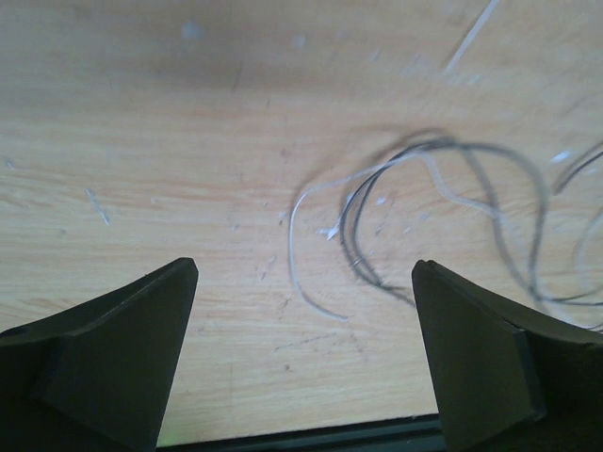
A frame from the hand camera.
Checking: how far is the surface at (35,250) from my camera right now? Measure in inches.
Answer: 9 in
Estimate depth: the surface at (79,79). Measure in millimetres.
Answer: 215 mm
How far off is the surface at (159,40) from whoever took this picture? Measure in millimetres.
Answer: 218 mm
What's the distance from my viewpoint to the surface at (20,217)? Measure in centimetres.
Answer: 23 cm
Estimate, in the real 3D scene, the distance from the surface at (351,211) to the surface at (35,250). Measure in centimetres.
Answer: 22 cm
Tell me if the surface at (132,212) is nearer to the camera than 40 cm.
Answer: yes
